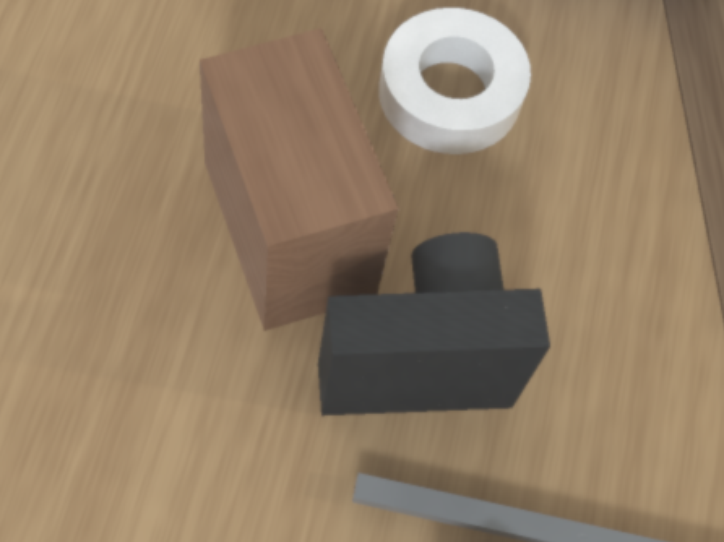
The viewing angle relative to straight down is 26 degrees.
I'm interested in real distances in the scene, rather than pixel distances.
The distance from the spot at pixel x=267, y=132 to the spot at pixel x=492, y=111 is 12 centimeters.
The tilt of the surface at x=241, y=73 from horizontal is 0 degrees.
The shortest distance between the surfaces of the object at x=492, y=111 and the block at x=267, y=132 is 3 centimeters.
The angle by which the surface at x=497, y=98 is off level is 0 degrees.
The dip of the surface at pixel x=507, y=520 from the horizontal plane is 0 degrees.
